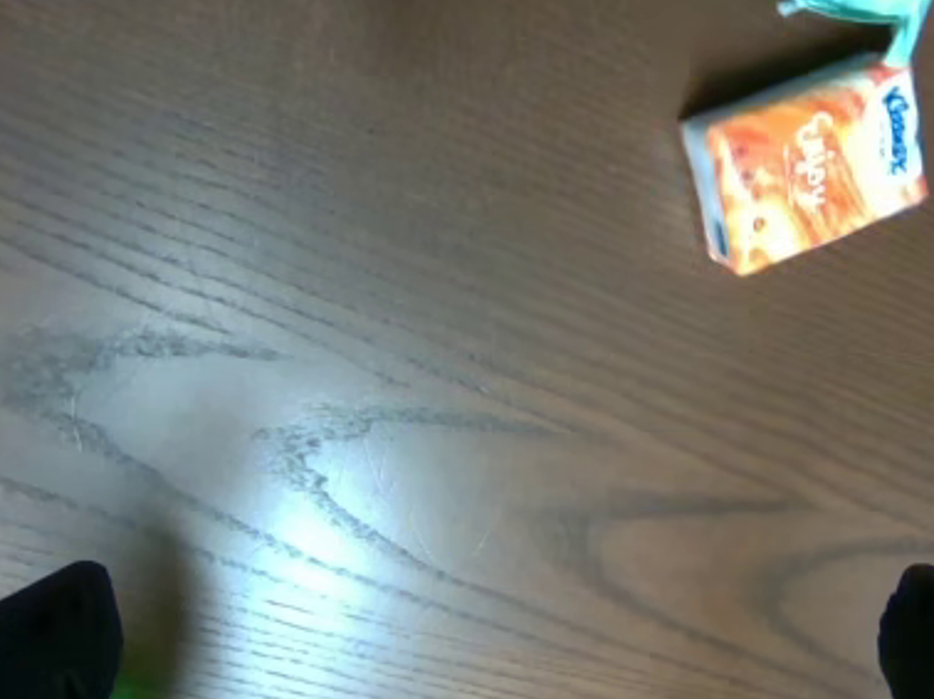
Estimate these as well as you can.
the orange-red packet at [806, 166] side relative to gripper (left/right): Right
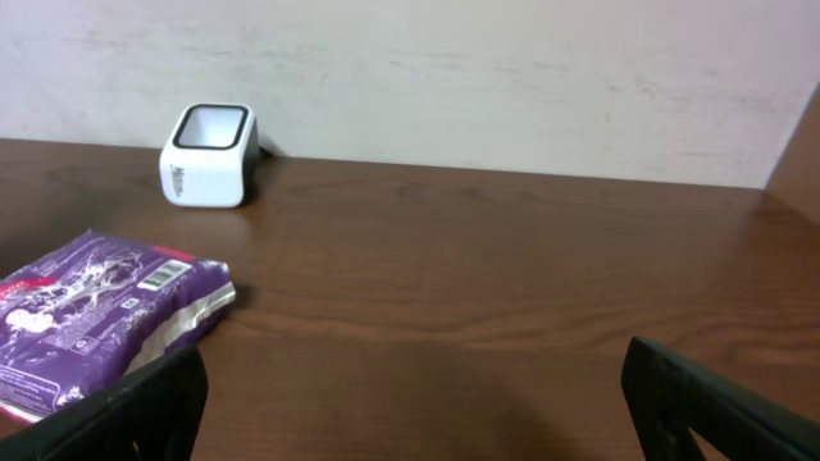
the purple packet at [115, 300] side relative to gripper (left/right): Left
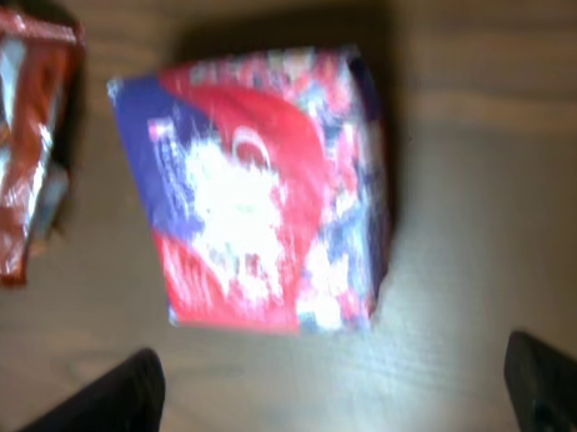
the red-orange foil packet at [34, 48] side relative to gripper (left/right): Left
